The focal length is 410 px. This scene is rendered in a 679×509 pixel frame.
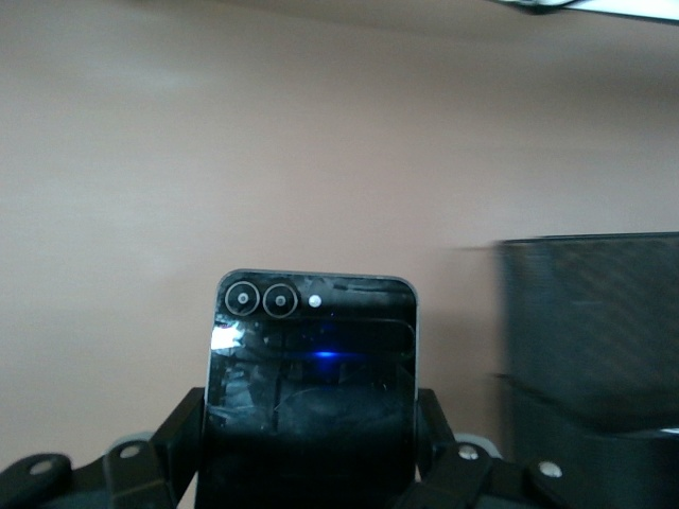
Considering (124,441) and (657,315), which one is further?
(657,315)

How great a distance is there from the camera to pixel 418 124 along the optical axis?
0.411m

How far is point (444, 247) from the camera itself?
0.410 meters

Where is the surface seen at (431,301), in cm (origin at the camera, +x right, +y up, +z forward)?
(8.8, -4.5, 40.7)

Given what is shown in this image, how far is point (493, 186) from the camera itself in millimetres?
421

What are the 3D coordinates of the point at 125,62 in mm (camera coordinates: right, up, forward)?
(-198, 178, 372)

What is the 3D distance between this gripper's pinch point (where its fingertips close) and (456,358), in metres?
0.278

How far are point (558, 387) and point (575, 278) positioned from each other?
0.121 metres

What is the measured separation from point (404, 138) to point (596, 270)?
0.249m

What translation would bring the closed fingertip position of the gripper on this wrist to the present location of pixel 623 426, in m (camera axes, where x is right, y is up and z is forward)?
(0.204, -0.058, 0.116)

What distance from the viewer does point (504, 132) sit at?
425 millimetres

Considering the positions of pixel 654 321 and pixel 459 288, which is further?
pixel 654 321

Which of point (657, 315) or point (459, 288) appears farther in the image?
point (657, 315)

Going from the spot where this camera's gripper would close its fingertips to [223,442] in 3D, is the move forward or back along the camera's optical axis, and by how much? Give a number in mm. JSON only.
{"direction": "back", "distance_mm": 19}

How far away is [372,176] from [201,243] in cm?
17.5

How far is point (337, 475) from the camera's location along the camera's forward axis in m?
0.143

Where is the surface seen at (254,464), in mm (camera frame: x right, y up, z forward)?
(-31, -74, 144)

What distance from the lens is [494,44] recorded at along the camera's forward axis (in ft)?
1.402

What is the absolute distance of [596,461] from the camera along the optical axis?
0.291 m

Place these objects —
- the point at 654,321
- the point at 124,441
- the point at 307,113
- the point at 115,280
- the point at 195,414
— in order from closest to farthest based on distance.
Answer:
the point at 124,441 < the point at 195,414 < the point at 115,280 < the point at 307,113 < the point at 654,321

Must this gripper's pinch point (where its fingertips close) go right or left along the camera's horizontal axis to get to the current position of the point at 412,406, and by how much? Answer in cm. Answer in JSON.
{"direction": "right", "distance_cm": 3.6}

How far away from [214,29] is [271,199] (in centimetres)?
17.0

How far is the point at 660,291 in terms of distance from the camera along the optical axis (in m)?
0.445

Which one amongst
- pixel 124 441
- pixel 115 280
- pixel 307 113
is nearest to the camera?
pixel 124 441

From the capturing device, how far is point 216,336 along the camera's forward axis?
0.500 feet

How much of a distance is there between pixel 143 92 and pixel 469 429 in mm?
449

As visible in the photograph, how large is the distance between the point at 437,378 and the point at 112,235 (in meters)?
0.332
